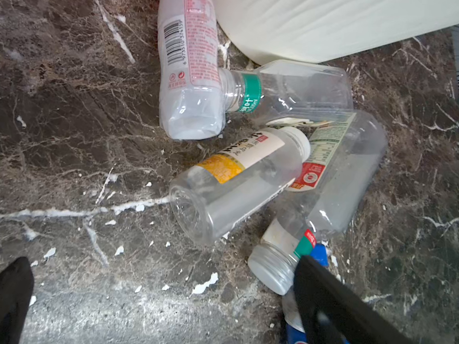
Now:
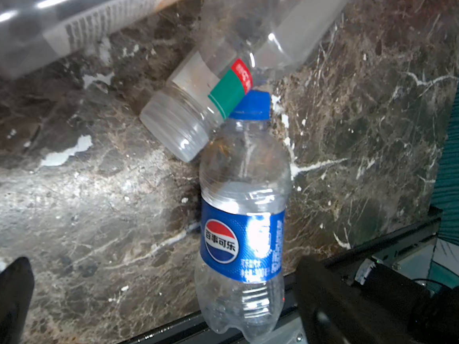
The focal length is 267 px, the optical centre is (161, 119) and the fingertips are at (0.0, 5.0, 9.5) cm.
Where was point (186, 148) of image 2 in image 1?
[283, 284]
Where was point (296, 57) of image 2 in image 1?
[342, 226]
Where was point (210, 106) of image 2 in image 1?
[293, 256]
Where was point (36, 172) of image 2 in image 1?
[190, 298]
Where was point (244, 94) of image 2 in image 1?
[312, 248]
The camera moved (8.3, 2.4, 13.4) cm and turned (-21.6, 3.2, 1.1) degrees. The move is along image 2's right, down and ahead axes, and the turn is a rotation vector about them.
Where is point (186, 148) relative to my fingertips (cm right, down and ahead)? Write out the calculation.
In image 1: (283, 284)
Lens distortion: small
With the camera's turn undone = (283, 284) rotated by (21.6, -3.2, -1.1) degrees = (252, 163)
Parallax in x = 252 − 186 = 66 px
Pixels from centre = 252 − 161 = 91 px
Depth = (focal length × move right − pixels from centre × move ahead) ÷ parallax = (267 × 8.3 − 91 × 13.4) ÷ 66 = (2216.1 − 1219.4) ÷ 66 = 996.7 ÷ 66 = 15.1 cm
Right of the camera = (x − centre x) × depth ÷ focal length = (186 − 161) × 15.1 ÷ 267 = 1.4 cm
Down from the camera = (y − centre y) × depth ÷ focal length = (148 − 119) × 15.1 ÷ 267 = 1.6 cm
From the fingertips = (right, down, depth) − fingertips = (1.4, 1.6, 15.1) − (0.0, 5.0, 9.5) = (1.4, -3.4, 5.6) cm
Between the fingers? no
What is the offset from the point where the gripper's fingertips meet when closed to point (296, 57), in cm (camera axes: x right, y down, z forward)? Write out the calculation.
In image 1: (342, 226)
Lens distortion: small, but non-square pixels can throw off triangulation
Depth by eye ≈ 14.9 cm
Right of the camera ≈ 7.6 cm
Down from the camera ≈ -3.3 cm
From the fingertips = (right, down, depth) − fingertips = (7.6, -3.3, 14.9) − (0.0, 5.0, 9.5) = (7.6, -8.3, 5.4) cm
Between the fingers? no
